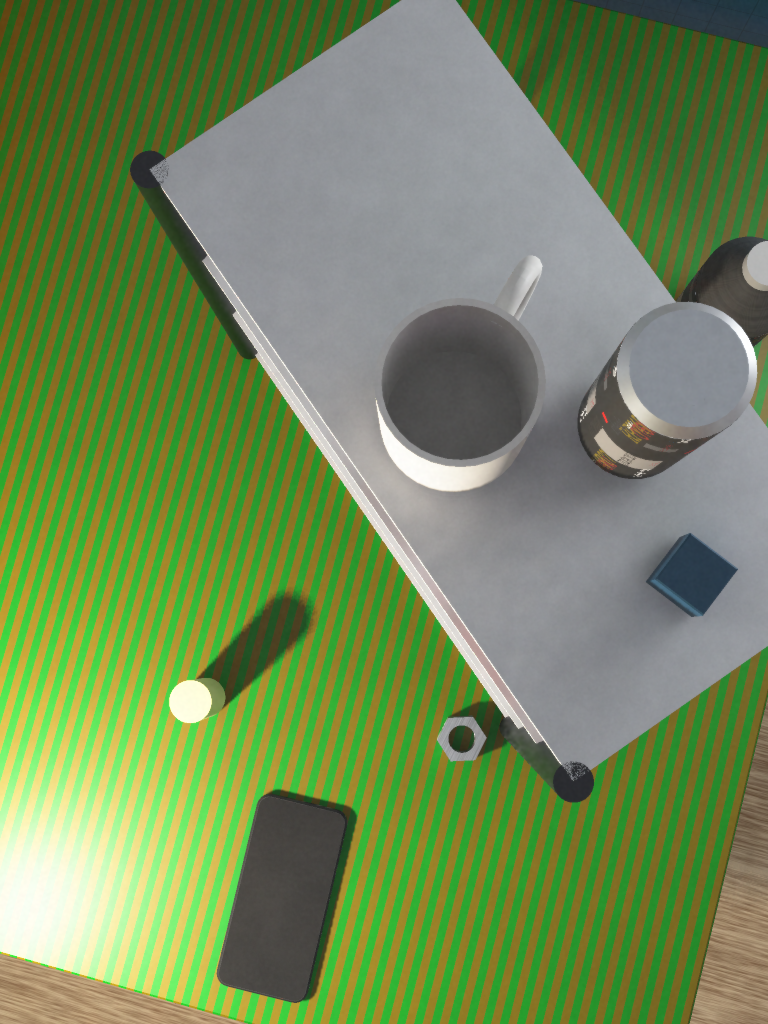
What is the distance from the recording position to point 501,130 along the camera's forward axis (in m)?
0.657

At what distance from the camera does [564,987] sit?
1.006 metres

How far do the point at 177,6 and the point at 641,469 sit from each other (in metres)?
0.682

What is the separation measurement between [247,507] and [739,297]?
397mm

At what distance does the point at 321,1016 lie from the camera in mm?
1008

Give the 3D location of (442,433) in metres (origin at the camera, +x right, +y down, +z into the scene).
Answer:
(0.028, -0.037, 0.639)

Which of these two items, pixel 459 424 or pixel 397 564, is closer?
pixel 459 424

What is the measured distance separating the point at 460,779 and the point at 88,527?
345mm

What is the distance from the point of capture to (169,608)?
1.040 m

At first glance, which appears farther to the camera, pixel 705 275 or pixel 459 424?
pixel 705 275

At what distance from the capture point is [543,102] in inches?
42.19

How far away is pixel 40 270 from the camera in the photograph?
1.068 m

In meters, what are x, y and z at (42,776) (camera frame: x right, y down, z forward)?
(-0.260, 0.202, 1.030)

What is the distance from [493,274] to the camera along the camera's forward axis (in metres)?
0.650

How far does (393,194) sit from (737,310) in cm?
35.1

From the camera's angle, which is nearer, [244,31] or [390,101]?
[390,101]

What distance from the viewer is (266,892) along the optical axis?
101.0 centimetres
